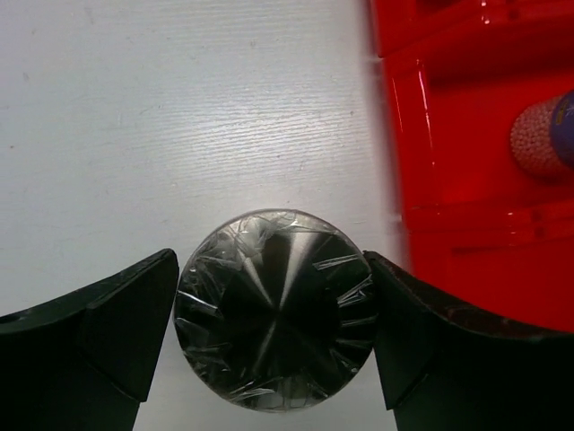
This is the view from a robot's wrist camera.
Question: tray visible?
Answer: Yes

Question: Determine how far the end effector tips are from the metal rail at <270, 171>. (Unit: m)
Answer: Not visible

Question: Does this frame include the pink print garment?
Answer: No

